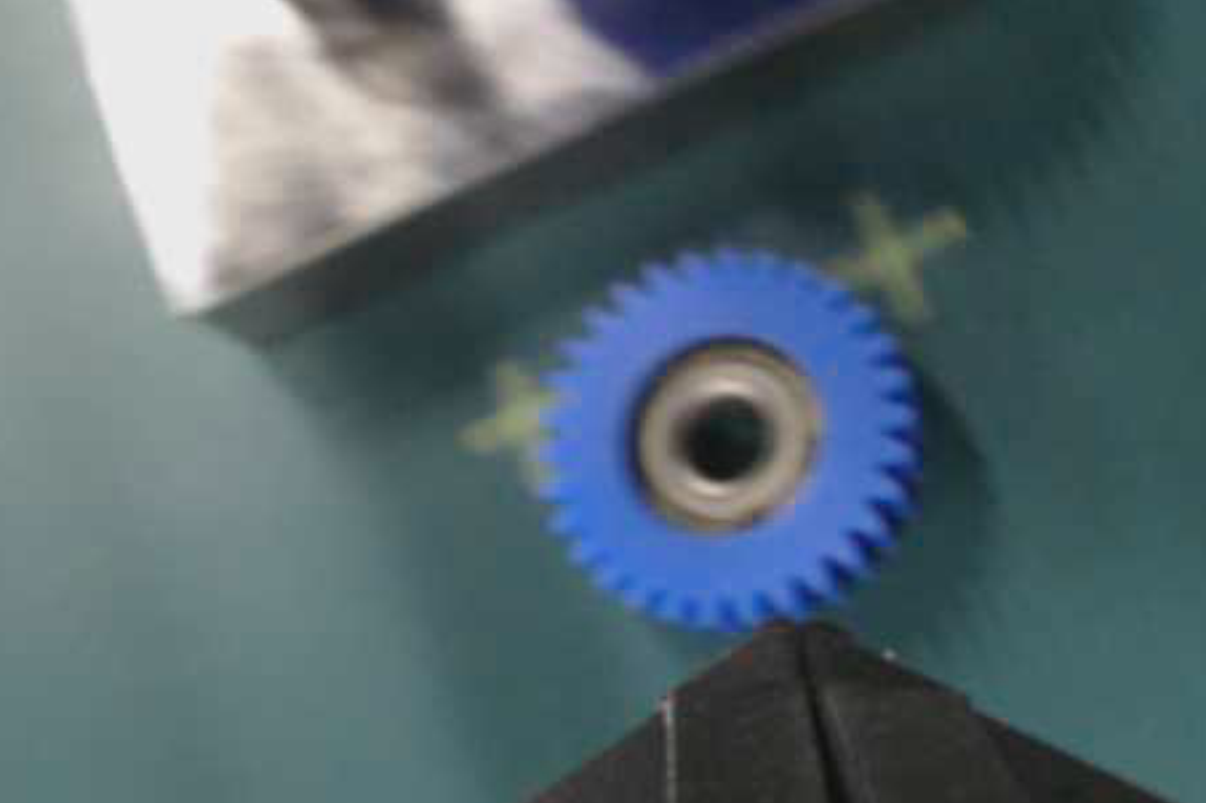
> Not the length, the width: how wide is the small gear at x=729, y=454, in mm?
60 mm wide.
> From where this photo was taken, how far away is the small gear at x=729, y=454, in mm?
That's 290 mm.
